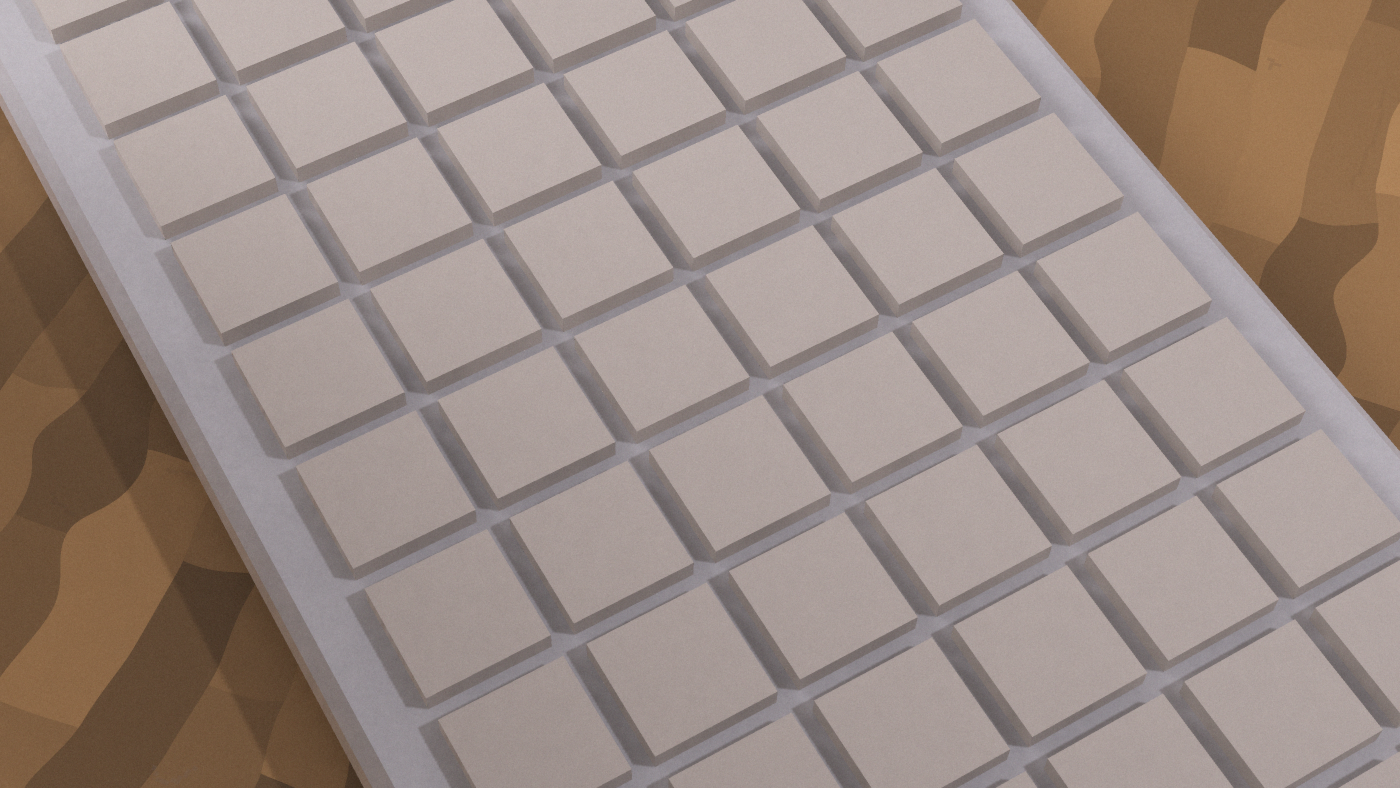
Range to the point at (x=1097, y=782)? A rough figure will do. Reply in plain English.
Answer:
Depth: 251 mm.
Say the depth of the point at (x=425, y=652). A rough figure will do. Reply in plain English.
Answer:
Roughly 258 mm from the viewpoint.
Find the depth of the point at (x=1283, y=680). A rough figure will do. Reply in plain English.
Answer:
Roughly 258 mm.
is the point at (x=686, y=506) closer than 500 mm to the camera
Answer:
Yes.
Measure how far the point at (x=686, y=506) and the point at (x=1171, y=318) are from each other. A rough figure will do. Reply in plain English.
Answer:
Roughly 67 mm.
does the camera sit more than 500 mm from the point at (x=1171, y=318)
Answer:
No.
What's the camera's distance to the point at (x=343, y=262)? A rough figure will do. Reply in plain English.
Answer:
About 291 mm from the camera.
Using depth, how far is the point at (x=1283, y=680) from the point at (x=343, y=262)? A rough figure will do. Reply in plain English.
Answer:
Around 127 mm.
